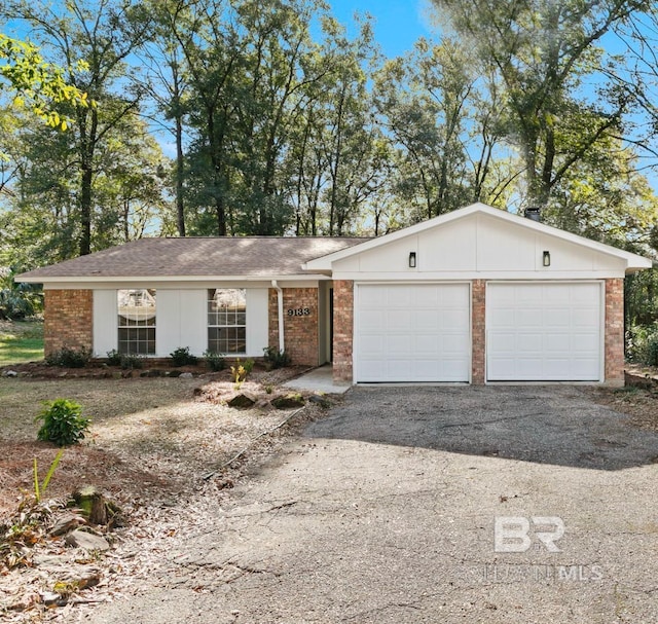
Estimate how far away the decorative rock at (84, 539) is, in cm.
399.2
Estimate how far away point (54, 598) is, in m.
3.27
